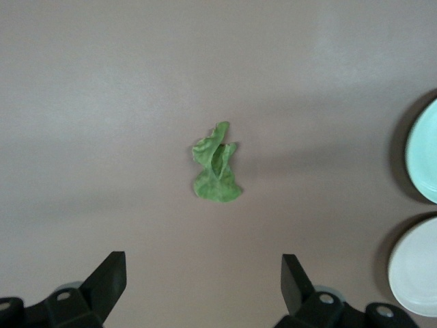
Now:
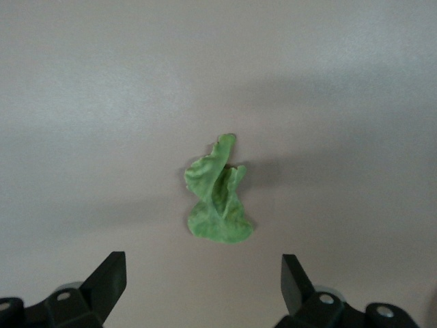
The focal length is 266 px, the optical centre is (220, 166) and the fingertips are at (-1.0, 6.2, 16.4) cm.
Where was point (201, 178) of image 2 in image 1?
[204, 151]
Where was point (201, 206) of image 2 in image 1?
[204, 172]
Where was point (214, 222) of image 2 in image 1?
[213, 185]
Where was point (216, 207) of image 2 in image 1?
[214, 171]
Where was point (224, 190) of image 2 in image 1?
[220, 160]
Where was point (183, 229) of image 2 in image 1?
[189, 192]
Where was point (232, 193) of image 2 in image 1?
[225, 162]
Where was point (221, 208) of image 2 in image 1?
[218, 173]
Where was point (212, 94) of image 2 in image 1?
[213, 93]
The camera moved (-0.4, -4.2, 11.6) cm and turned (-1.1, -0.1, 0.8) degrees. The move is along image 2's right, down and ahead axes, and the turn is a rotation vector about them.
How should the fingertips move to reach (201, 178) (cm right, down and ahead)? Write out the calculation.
Same point in image 1: (204, 151)
Lens distortion: small
Corrected for the turn = (204, 151) rotated by (1.1, 0.1, -0.8) degrees = (204, 146)
Shift in y = 146 − 178 = -32 px
Pixels from centre = 146 − 166 = -20 px
Depth = (focal length × move down − pixels from centre × move ahead) ÷ shift = (266 × (-4.2) − (-20) × 11.6) ÷ (-32) = (-1117.2 − (-232)) ÷ (-32) = -885.2 ÷ (-32) = 27.7 cm
Right of the camera = (x − centre x) × depth ÷ focal length = (201 − 220) × 27.7 ÷ 266 = -2.0 cm
Down from the camera = (y − centre y) × depth ÷ focal length = (178 − 166) × 27.7 ÷ 266 = 1.2 cm
From the fingertips = (right, down, depth) − fingertips = (-2.0, 1.2, 27.7) − (-1.0, 6.2, 16.4) = (-1.0, -5.0, 11.3) cm
Between the fingers? no
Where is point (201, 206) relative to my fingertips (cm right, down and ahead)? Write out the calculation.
Same point in image 1: (204, 172)
Lens distortion: small
Corrected for the turn = (204, 172) rotated by (1.1, 0.1, -0.8) degrees = (205, 167)
Shift in y = 167 − 206 = -39 px
Pixels from centre = 167 − 166 = 1 px
Depth = (focal length × move down − pixels from centre × move ahead) ÷ shift = (266 × (-4.2) − 1 × 11.6) ÷ (-39) = (-1117.2 − 11.6) ÷ (-39) = -1128.8 ÷ (-39) = 28.9 cm
Right of the camera = (x − centre x) × depth ÷ focal length = (201 − 220) × 28.9 ÷ 266 = -2.1 cm
Down from the camera = (y − centre y) × depth ÷ focal length = (206 − 166) × 28.9 ÷ 266 = 4.3 cm
From the fingertips = (right, down, depth) − fingertips = (-2.1, 4.3, 28.9) − (-1.0, 6.2, 16.4) = (-1.1, -1.9, 12.5) cm
Between the fingers? no
